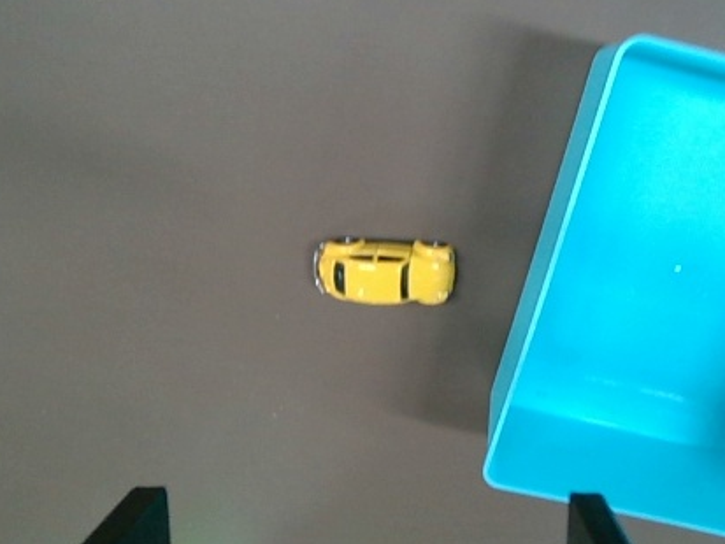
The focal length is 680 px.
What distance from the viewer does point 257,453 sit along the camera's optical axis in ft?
2.07

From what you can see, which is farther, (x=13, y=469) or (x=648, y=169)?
(x=13, y=469)

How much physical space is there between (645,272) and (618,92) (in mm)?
144

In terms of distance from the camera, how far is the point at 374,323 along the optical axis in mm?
569

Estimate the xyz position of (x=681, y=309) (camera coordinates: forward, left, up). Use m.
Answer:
(0.526, -0.257, -0.030)

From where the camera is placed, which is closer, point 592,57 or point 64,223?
point 592,57

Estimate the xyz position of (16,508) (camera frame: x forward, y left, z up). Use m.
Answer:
(0.688, 0.333, -0.228)

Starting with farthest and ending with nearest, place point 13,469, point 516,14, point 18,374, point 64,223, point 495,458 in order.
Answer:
1. point 13,469
2. point 18,374
3. point 64,223
4. point 495,458
5. point 516,14

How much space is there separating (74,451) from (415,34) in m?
0.48

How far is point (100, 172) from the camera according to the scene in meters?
0.55

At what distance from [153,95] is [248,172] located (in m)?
0.09

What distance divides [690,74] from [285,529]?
1.741 feet

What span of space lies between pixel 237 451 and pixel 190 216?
0.732 ft

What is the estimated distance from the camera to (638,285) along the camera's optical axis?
20.62 inches

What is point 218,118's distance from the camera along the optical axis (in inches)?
20.52

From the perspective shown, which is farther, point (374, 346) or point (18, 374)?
point (18, 374)

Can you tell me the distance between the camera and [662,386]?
552 millimetres

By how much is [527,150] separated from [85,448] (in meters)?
0.48

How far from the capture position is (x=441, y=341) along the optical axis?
567 mm

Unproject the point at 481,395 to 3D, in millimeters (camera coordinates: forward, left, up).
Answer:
(580, -103, -106)

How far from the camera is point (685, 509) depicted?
1.601 ft

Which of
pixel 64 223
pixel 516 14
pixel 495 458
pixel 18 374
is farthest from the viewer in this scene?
pixel 18 374

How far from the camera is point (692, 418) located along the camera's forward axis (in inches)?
21.91
